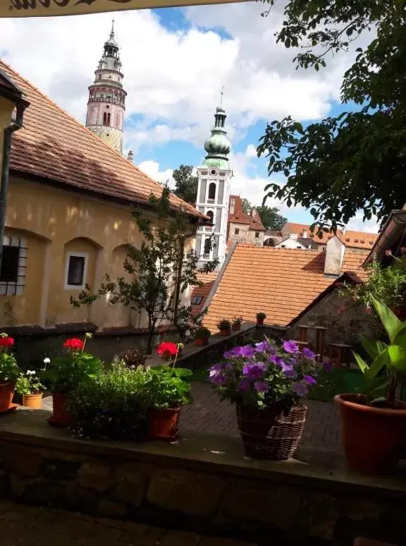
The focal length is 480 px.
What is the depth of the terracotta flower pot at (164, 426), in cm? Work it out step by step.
Edges: (164, 408), (164, 440)
Actual size ≈ 21.9 cm
Size in the image = 440 - 408 = 32 px
Distance from the camera = focal length · actual size / size in the image = 480 · 21.9 / 32 = 328.5 cm
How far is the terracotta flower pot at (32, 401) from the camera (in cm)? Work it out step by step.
Edges: (22, 400), (42, 400)
Actual size ≈ 22.6 cm
Size in the image = 42 - 22 = 20 px
Distance from the camera = focal length · actual size / size in the image = 480 · 22.6 / 20 = 542.4 cm
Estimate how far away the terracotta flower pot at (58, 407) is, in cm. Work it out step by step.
Edges: (59, 392), (59, 426)
Actual size ≈ 24.1 cm
Size in the image = 426 - 392 = 34 px
Distance from the camera = focal length · actual size / size in the image = 480 · 24.1 / 34 = 340.2 cm
